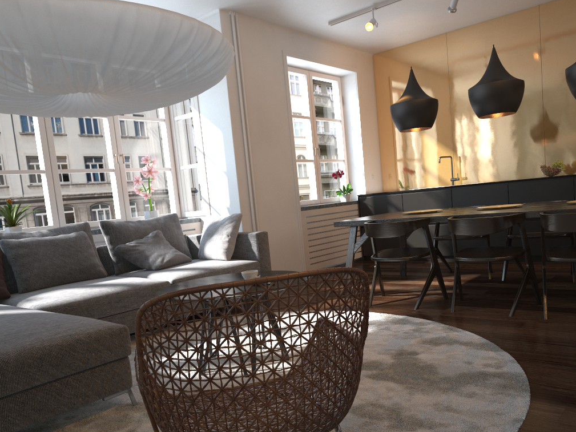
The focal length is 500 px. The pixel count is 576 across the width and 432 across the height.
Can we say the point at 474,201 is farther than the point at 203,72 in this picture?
Yes

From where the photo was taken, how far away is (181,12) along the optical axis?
5032 mm

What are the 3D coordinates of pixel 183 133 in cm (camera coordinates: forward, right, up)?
(3167, -645, 508)

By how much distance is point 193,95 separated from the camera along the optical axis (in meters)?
2.65

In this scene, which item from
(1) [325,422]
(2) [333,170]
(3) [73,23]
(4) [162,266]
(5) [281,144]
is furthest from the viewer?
(2) [333,170]

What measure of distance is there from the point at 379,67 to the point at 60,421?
20.2ft

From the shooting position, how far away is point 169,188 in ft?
108

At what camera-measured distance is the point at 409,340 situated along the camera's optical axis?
2955 mm

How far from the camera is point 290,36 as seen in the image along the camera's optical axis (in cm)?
584

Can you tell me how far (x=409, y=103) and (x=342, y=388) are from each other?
3.34 metres

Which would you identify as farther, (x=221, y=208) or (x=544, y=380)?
(x=221, y=208)

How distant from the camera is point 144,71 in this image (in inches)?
82.6

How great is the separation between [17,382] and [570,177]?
5109mm

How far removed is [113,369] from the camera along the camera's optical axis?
2.26 m

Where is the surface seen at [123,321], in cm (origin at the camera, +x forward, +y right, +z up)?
(337, -112, -71)

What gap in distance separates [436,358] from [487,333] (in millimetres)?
562

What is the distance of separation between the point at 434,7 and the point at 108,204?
163 feet

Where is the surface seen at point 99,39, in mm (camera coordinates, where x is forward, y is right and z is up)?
(1842, -666, 621)

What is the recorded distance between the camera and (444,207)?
5.93 metres

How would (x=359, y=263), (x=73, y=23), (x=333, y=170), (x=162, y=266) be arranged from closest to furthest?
(x=73, y=23) → (x=162, y=266) → (x=359, y=263) → (x=333, y=170)

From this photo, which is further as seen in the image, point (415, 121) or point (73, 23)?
point (415, 121)

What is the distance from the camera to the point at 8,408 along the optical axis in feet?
6.28

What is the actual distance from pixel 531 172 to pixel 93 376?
5.43 meters
